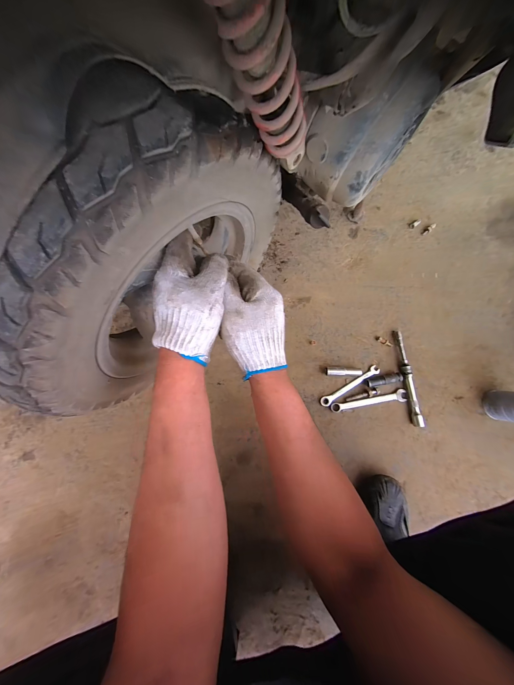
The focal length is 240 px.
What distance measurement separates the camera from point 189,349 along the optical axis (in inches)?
9.42

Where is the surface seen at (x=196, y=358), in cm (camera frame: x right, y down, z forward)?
(-6.2, 1.7, 24.6)

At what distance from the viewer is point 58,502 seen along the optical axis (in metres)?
0.51

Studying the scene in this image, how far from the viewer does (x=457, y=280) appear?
0.61 meters

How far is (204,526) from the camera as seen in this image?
0.22 metres

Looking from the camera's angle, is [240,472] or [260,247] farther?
[240,472]

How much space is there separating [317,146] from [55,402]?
0.38 meters

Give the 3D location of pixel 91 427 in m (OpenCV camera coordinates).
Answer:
(-0.364, 0.187, 0.534)

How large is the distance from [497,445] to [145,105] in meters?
0.82

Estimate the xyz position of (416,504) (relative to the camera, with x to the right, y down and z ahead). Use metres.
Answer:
(0.345, 0.351, 0.527)

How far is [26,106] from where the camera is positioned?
0.12 m

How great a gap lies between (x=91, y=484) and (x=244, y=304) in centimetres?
54.2

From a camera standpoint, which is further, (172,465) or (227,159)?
(172,465)

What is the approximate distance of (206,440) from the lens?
9.94 inches

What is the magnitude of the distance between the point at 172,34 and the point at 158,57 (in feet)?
0.09

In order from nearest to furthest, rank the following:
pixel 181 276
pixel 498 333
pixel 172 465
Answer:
1. pixel 172 465
2. pixel 181 276
3. pixel 498 333

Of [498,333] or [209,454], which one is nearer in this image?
[209,454]

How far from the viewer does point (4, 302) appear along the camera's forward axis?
14.7 centimetres

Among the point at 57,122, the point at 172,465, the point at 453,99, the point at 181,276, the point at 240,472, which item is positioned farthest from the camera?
the point at 453,99

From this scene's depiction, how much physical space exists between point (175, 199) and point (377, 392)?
0.54 metres

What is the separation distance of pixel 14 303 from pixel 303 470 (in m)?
0.28

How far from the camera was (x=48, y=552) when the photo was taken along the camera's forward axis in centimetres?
49.2

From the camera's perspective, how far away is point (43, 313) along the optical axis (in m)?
0.16
